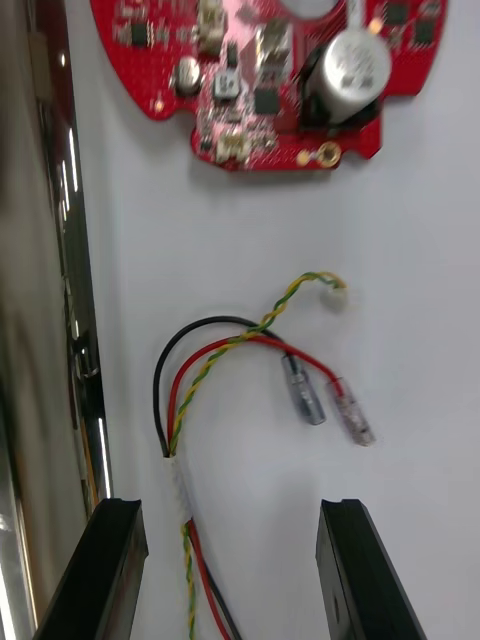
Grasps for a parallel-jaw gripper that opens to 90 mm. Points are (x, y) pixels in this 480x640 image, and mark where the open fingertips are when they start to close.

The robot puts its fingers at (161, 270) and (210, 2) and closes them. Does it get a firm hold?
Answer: No

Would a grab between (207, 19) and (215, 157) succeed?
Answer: No

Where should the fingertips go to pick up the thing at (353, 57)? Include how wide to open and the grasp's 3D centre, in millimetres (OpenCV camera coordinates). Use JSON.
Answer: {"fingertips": [[341, 167], [348, 2]], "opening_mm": 38, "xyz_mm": [28, -58, 98]}

